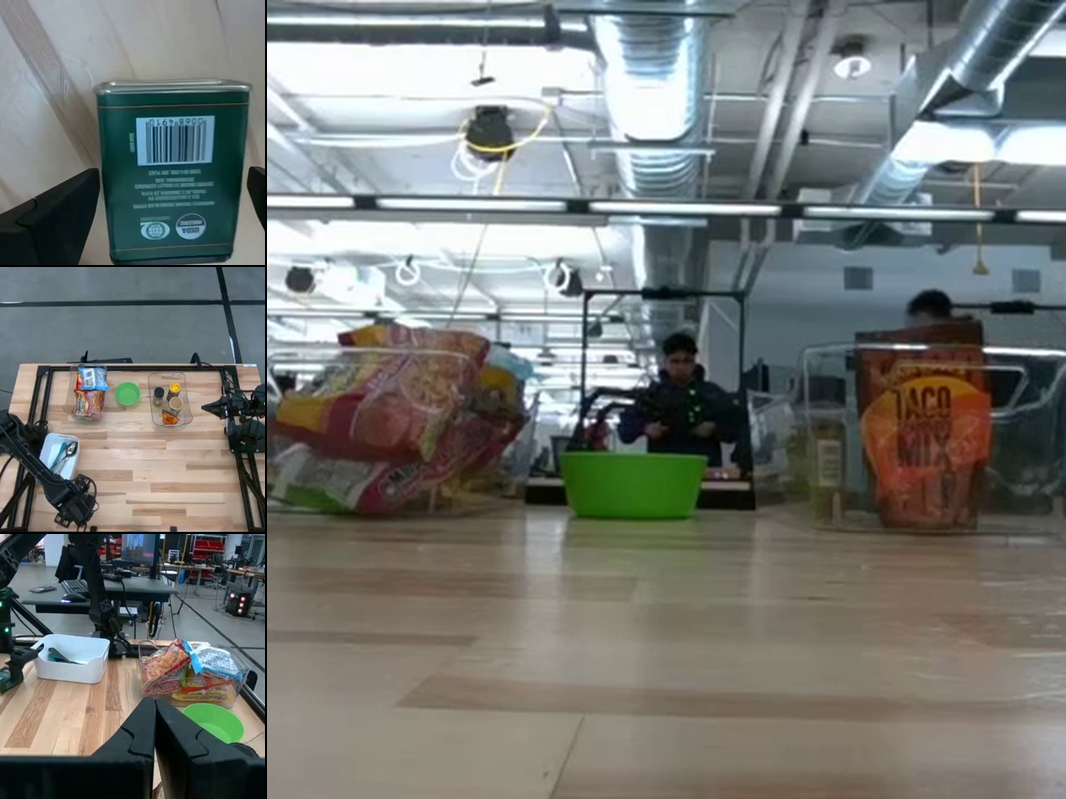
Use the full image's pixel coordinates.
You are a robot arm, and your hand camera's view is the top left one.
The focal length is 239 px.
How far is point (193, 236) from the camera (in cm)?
10.3
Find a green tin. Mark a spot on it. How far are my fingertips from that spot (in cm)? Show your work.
Where the fingertips would meet: at (178, 176), depth ~ 11.0 cm
Green tin: at (172, 169), depth ~ 9.2 cm
Forward = object depth - fingertip depth = 9.2 - 11.0 = -1.8 cm
Right of the fingertips ~ -0.4 cm
Down from the fingertips ~ -0.6 cm
Straight-line distance = sqrt(forward**2 + right**2 + down**2) = sqrt((-1.8)**2 + (-0.4)**2 + (-0.6)**2) = 1.9 cm
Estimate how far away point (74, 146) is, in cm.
11.9
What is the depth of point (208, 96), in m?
0.084
